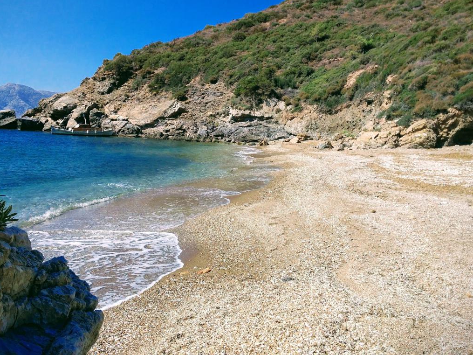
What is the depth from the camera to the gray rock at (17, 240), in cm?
381.6
